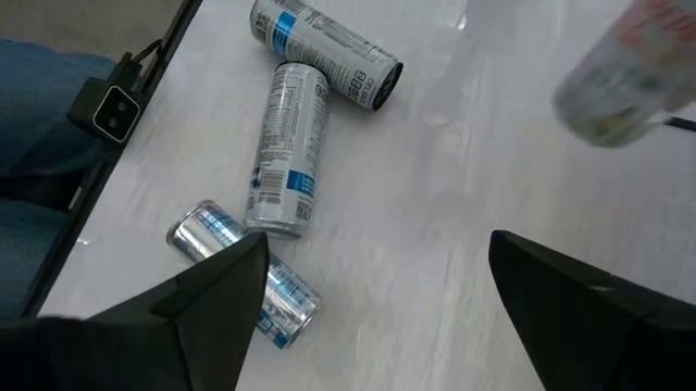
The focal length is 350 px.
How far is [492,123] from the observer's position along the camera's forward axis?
37.7 centimetres

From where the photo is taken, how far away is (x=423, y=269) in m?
0.334

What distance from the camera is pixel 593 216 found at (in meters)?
0.352

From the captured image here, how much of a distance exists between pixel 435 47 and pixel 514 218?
21.1 cm

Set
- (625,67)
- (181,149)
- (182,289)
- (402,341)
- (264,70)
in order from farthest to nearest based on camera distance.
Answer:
1. (264,70)
2. (181,149)
3. (402,341)
4. (625,67)
5. (182,289)

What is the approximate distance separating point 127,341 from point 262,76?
37.7 cm

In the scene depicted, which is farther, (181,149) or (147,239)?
(181,149)

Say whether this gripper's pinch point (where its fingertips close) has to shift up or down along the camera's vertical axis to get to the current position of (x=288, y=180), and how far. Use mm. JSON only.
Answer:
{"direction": "up", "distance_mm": 31}

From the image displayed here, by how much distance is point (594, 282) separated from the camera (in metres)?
0.071

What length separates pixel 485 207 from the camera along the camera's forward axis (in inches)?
13.87

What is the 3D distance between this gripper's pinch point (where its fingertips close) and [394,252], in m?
0.235

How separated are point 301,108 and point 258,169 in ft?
0.226

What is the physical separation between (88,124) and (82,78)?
0.221 metres

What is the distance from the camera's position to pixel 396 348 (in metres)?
0.314

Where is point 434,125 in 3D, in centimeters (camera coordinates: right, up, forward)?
(9.7, 7.5, 37.6)

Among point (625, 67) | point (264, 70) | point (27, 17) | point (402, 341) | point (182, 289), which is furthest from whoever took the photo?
point (27, 17)

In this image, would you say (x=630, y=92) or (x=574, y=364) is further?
(x=630, y=92)

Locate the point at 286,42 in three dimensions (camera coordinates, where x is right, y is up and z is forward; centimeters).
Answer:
(-5.7, 15.4, 35.3)

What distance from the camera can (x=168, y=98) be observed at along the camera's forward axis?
0.377 metres

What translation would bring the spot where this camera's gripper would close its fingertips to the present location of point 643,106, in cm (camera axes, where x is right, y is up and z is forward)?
(16.6, 7.1, 9.6)

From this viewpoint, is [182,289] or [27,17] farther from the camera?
[27,17]

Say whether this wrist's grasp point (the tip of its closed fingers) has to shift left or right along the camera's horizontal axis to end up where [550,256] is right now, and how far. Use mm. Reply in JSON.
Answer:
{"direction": "right", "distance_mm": 40}

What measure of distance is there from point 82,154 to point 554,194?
600 millimetres

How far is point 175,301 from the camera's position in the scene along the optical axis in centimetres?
6.4

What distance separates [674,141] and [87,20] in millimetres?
1607

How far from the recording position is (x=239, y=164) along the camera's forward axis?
0.358m

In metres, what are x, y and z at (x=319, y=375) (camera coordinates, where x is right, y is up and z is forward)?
(-0.021, -0.157, 0.306)
